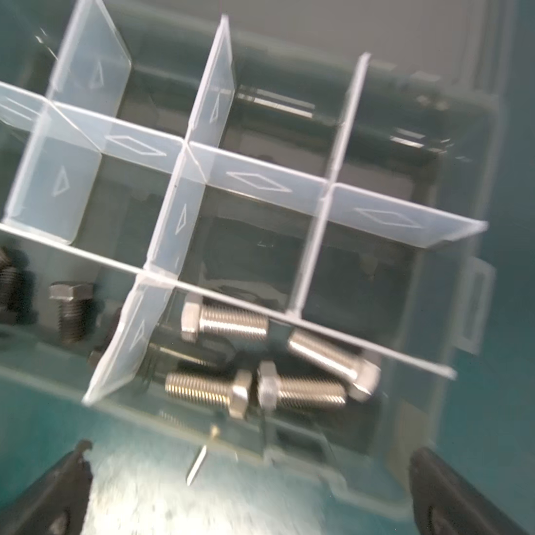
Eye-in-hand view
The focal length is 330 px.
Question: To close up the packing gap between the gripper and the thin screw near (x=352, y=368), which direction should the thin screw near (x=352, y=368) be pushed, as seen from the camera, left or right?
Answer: left

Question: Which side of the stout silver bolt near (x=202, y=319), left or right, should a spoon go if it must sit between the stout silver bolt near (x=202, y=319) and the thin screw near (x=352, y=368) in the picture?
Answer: right

